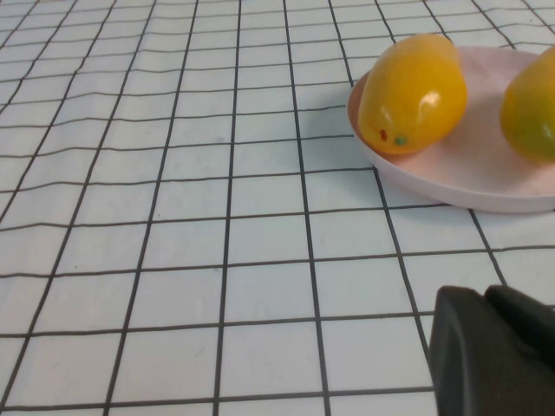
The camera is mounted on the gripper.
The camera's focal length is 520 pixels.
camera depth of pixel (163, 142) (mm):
389
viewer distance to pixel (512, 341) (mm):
87
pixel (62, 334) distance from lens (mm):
269
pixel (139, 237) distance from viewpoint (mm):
317
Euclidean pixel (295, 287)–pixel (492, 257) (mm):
108
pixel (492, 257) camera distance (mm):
285
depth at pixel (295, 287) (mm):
279
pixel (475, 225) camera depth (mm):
303
